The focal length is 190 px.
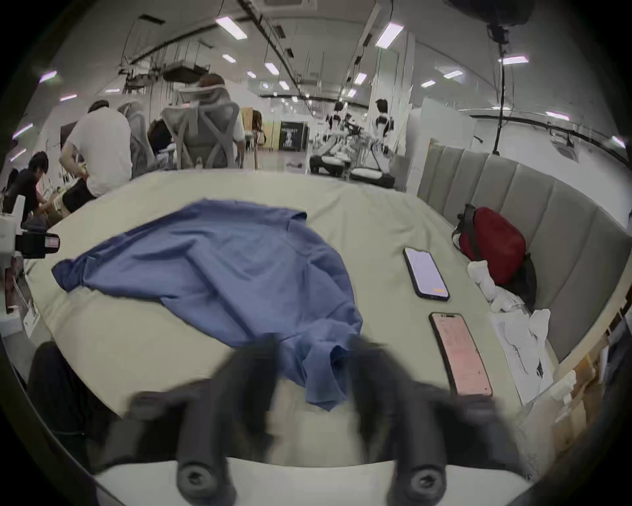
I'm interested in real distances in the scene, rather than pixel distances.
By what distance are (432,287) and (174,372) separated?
42.7 cm

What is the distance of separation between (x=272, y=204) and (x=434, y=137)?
3026mm

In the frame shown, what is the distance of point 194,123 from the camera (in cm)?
74.3

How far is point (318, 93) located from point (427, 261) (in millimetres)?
8092

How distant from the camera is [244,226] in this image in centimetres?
39.7

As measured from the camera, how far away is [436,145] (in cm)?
77.2

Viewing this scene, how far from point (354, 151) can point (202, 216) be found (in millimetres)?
3752

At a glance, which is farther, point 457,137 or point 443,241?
point 457,137

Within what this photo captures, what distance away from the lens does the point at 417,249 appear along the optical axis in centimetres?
42.8

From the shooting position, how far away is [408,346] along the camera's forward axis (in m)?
0.218

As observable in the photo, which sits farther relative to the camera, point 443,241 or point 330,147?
point 330,147

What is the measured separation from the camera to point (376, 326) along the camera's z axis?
0.243 metres

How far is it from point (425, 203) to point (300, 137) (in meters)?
7.099

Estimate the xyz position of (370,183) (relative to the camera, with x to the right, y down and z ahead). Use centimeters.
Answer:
(84.1, -107.4, 268.1)

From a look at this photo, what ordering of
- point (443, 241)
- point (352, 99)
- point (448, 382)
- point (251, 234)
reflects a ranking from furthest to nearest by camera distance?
1. point (352, 99)
2. point (443, 241)
3. point (251, 234)
4. point (448, 382)

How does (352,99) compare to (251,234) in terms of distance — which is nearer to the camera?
(251,234)

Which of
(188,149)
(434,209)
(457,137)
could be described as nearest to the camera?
(434,209)

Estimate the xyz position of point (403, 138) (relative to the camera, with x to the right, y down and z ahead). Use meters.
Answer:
(1.597, -2.100, 2.795)

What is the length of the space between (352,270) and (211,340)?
0.256m

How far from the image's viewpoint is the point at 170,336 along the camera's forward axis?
0.570 feet

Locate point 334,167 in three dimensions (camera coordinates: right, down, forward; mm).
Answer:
(366, -1659, 3397)

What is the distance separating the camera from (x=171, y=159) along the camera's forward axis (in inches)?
51.12

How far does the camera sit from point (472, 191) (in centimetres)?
54.0
